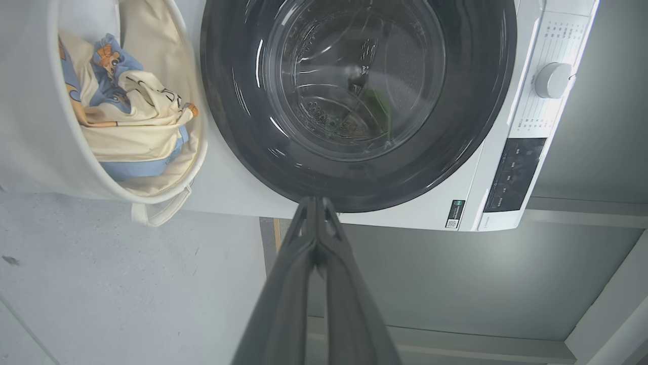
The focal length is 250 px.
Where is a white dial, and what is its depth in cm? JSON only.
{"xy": [554, 77], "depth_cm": 38.2}
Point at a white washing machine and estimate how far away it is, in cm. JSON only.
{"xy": [386, 102], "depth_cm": 46.0}
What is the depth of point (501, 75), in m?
0.373
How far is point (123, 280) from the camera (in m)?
0.534
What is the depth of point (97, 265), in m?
0.471
